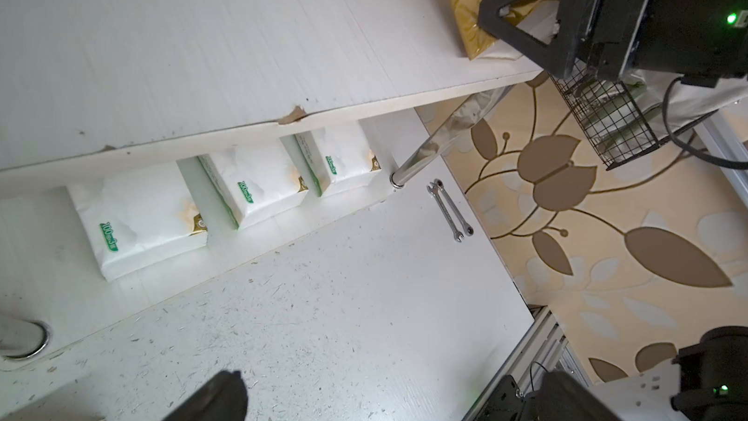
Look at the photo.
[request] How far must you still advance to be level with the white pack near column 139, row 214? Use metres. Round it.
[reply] 0.20
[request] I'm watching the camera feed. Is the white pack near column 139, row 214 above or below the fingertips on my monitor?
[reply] above
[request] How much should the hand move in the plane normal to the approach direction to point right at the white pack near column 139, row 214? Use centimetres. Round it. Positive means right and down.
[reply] [-24, 5]
